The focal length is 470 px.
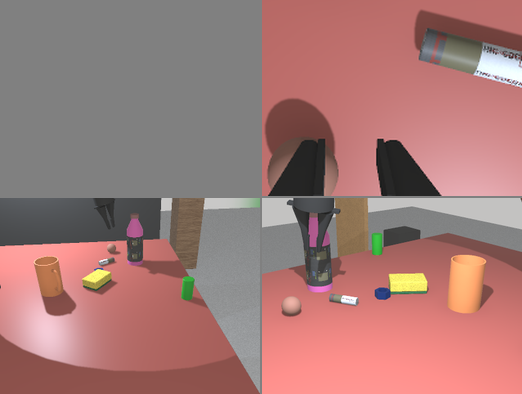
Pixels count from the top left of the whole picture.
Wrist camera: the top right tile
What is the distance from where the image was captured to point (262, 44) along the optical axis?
274mm

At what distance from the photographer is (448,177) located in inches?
11.22

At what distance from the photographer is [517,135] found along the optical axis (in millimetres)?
279

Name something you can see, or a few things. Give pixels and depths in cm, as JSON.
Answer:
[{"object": "battery", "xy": [485, 60], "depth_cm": 25.3}]

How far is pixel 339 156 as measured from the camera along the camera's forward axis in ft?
0.936

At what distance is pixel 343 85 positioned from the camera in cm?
27.7

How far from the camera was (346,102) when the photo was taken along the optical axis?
10.98 inches
